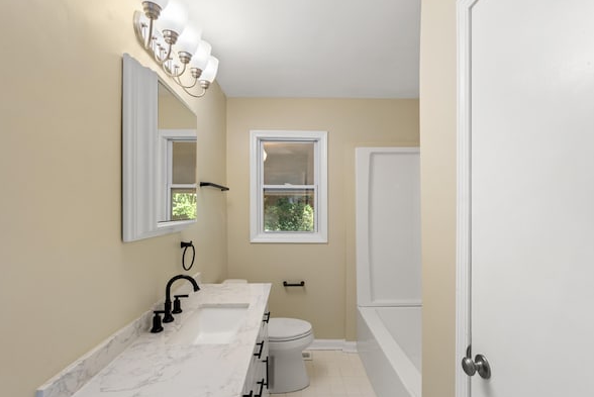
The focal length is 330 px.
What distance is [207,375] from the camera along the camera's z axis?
3.27 feet

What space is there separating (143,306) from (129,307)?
5.0 inches

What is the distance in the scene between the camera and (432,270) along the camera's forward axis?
49.4 inches

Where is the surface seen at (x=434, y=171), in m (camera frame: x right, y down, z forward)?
(0.52, -0.10, 1.24)

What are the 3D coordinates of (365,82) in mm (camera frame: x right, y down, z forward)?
(574, -973, 2767)

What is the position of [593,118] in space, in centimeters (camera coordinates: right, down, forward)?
(53, -14, 58)

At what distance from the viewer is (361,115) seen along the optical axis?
124 inches

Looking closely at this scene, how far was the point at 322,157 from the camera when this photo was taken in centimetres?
312

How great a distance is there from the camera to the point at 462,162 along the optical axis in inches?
39.9

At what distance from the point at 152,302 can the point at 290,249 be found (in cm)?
171

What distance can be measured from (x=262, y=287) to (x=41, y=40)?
62.9 inches

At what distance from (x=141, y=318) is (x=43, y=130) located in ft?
2.83

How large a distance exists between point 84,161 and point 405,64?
220 centimetres

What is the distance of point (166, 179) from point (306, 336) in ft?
5.10

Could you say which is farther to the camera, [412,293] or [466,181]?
[412,293]

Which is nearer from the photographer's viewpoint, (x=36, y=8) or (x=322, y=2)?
(x=36, y=8)

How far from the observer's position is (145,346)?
1.24 meters

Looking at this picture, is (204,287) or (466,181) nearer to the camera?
(466,181)

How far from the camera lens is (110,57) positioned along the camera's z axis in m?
1.17

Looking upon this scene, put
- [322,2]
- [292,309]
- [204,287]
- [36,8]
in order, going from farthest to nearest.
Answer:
[292,309]
[204,287]
[322,2]
[36,8]

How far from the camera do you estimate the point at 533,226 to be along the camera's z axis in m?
0.73

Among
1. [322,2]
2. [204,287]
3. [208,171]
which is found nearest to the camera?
[322,2]

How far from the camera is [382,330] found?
2.53 m
